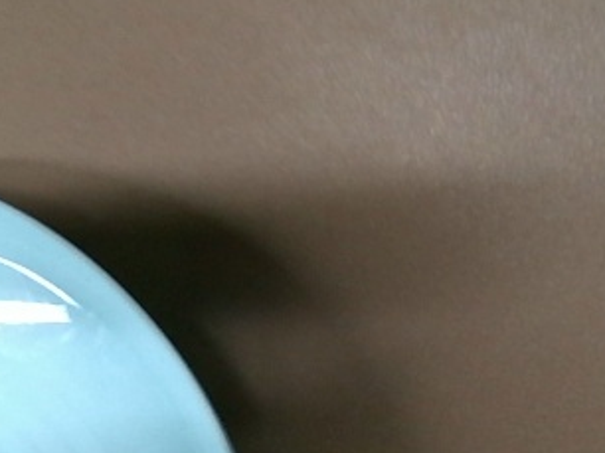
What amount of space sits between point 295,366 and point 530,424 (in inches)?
2.15

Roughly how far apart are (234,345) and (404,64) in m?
0.071

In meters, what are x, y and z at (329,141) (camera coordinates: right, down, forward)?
(0.006, -0.018, 0.167)

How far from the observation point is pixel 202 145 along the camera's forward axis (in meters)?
0.169

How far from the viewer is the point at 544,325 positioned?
16.6 cm

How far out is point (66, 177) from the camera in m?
0.173

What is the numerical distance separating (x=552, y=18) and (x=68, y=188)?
0.359 feet

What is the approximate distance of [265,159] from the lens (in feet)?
0.553

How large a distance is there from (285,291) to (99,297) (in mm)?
40

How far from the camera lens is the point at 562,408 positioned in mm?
167

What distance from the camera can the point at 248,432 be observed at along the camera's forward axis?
174 mm

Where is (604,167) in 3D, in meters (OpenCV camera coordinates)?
(0.063, -0.012, 0.162)

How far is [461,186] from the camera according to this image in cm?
16.5

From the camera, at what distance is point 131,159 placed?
0.171m

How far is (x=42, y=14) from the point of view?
170 mm

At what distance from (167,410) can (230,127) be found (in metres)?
0.063

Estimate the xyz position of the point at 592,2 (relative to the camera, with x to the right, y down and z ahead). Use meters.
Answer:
(0.059, -0.045, 0.160)

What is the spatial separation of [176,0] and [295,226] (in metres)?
0.053
